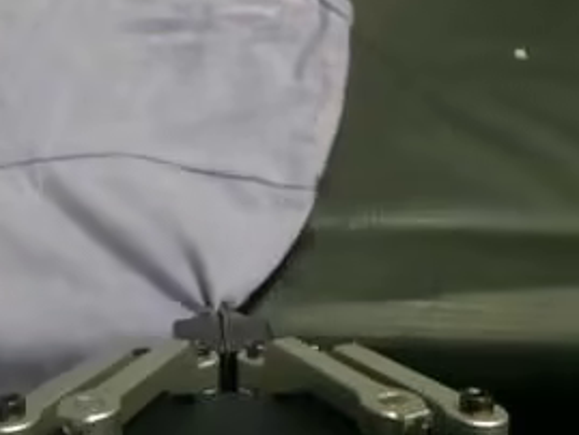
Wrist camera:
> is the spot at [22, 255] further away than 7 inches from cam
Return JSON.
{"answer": true}
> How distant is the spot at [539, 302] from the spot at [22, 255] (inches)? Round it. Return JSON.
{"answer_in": 7}
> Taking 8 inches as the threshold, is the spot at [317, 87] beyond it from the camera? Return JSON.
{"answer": true}
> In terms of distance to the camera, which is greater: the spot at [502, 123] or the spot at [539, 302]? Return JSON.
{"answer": "spot at [502, 123]"}
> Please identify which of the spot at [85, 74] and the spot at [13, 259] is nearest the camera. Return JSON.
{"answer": "spot at [13, 259]"}
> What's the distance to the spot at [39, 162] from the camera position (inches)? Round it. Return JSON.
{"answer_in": 11}
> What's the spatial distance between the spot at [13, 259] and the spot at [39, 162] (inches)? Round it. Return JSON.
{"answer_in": 2}
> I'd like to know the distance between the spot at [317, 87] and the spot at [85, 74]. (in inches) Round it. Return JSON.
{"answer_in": 4}
